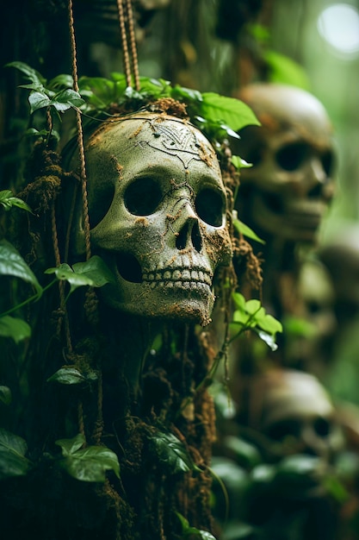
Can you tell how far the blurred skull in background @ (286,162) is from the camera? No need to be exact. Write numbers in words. one hundred thirty centimetres
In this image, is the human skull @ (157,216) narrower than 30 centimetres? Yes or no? yes
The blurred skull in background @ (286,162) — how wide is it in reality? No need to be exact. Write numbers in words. fourteen centimetres
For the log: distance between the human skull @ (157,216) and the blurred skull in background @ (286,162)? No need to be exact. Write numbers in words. fifty-three centimetres
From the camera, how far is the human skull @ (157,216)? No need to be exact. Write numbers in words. eighty-one centimetres
